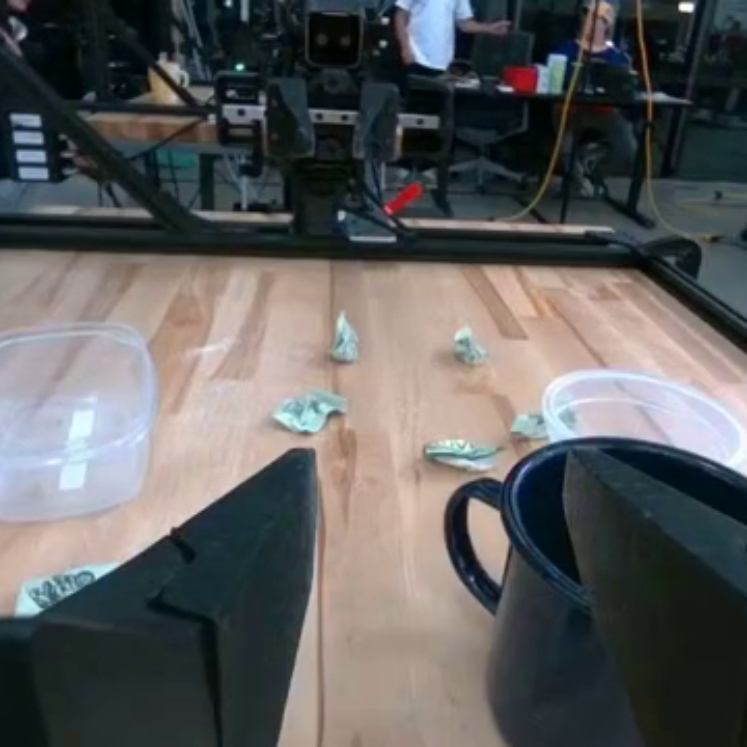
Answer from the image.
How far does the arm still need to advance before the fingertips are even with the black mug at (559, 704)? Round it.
That'd be 7 centimetres.

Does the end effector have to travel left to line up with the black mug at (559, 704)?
no

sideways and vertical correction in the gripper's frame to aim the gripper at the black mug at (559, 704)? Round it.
Move the gripper 4 centimetres to the right and 12 centimetres down.

